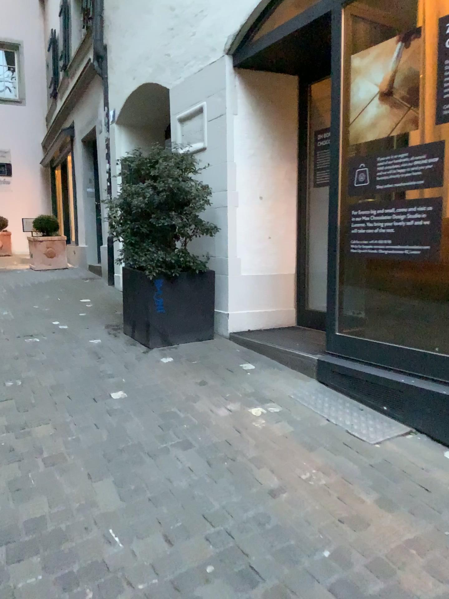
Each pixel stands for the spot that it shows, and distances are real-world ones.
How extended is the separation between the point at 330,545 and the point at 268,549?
0.22 meters

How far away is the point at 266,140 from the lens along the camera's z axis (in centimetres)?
427

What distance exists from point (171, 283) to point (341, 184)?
157 centimetres

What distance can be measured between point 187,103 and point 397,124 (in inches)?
92.7

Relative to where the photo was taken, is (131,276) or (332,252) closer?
(332,252)

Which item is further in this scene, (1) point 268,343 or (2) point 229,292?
(2) point 229,292

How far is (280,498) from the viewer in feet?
6.70

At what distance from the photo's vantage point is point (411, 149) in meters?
2.66

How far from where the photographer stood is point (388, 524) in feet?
6.21

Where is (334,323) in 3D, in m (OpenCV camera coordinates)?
(0.73, 0.20, 3.26)

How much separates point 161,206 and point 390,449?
2.47 m

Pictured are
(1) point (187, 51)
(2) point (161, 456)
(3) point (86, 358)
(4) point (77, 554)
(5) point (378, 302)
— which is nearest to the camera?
(4) point (77, 554)

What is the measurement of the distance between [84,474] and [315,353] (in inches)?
73.0

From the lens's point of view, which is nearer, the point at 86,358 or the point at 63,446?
the point at 63,446

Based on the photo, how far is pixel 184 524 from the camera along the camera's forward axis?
1.88 meters

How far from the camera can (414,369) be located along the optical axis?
273 centimetres

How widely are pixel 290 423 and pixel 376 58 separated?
7.01 feet

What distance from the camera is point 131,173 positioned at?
12.8 feet

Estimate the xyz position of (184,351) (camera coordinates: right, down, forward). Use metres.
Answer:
(-0.30, 0.46, 3.89)

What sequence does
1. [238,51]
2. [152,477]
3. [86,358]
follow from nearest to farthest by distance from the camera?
1. [152,477]
2. [86,358]
3. [238,51]

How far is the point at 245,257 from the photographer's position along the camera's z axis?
170 inches

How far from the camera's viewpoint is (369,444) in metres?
2.47

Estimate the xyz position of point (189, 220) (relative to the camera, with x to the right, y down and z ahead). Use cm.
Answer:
(-27, -57, 390)
